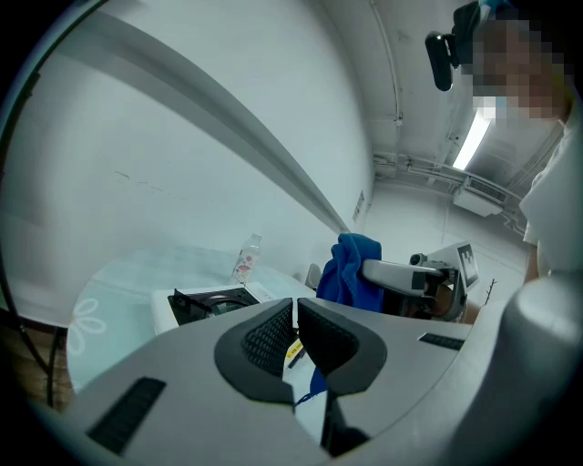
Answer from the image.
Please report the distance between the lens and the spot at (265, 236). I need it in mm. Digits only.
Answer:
1058
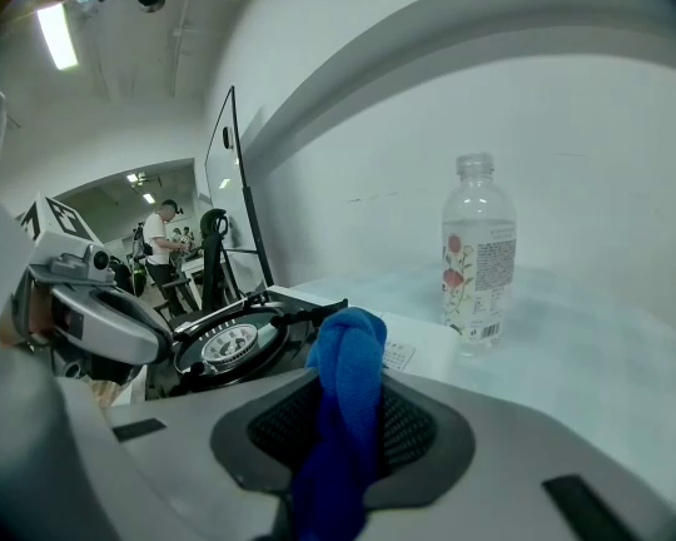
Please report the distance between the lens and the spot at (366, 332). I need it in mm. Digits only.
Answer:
93
